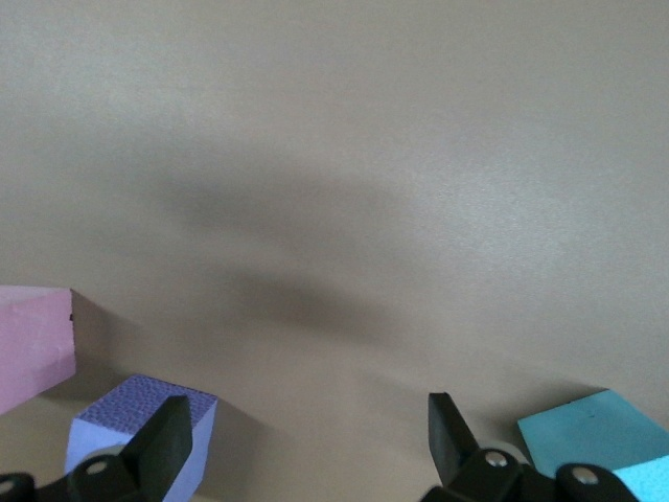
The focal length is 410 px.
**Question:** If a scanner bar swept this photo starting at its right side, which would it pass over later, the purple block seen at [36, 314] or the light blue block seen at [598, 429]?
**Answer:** the purple block

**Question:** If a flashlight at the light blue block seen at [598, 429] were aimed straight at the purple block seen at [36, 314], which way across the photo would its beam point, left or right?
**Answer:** left

